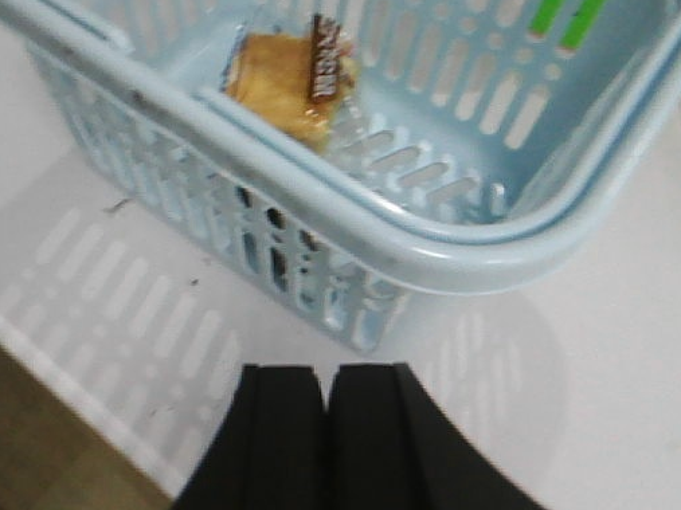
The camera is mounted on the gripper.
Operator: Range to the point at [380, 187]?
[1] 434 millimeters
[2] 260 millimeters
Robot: 1
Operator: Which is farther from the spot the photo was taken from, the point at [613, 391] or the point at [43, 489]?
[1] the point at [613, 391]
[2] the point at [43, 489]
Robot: 2
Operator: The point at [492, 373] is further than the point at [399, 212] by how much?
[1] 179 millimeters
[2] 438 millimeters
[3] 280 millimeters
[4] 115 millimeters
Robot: 1
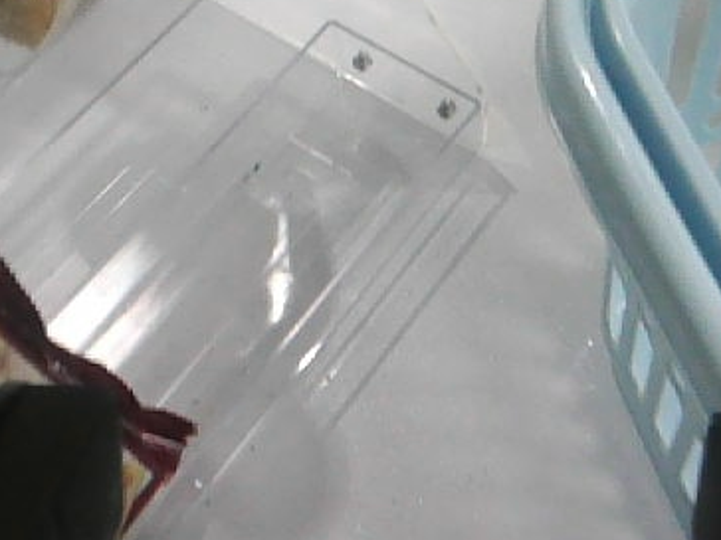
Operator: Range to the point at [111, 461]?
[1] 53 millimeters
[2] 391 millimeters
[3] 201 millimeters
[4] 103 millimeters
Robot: 4
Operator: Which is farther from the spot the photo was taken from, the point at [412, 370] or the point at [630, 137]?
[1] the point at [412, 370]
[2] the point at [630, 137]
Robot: 1
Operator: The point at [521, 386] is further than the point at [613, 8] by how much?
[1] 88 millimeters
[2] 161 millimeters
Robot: 2
